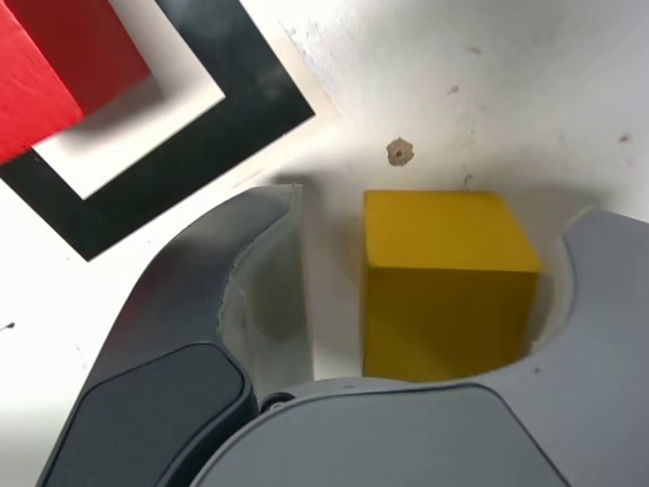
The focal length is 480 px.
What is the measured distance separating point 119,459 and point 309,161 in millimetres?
100

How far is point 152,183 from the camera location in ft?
0.485

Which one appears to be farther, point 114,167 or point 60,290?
point 60,290

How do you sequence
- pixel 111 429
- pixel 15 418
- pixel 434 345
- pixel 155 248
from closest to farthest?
pixel 111 429 → pixel 434 345 → pixel 155 248 → pixel 15 418

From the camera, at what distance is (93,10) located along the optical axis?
111mm

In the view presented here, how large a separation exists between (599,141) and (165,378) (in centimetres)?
12.9

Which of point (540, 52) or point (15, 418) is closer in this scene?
point (540, 52)

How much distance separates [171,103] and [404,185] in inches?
2.85

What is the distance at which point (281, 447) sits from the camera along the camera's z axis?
56 millimetres

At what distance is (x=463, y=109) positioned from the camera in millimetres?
132

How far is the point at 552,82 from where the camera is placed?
12.8 centimetres

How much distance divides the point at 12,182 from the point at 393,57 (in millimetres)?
126

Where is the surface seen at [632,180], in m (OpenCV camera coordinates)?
(0.088, -0.018, 0.142)

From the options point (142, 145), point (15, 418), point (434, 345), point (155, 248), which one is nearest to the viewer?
point (434, 345)

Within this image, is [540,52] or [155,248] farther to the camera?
[155,248]

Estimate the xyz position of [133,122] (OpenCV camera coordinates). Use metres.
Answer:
(-0.057, -0.036, 0.137)

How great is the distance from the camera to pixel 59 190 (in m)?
0.150

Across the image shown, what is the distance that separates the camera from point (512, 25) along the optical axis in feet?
0.395

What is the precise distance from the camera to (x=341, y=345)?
7.15 inches

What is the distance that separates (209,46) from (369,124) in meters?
0.049

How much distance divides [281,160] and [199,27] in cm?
4.2

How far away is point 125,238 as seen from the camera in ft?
0.524

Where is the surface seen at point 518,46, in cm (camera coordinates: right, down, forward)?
(4.9, -5.0, 12.3)
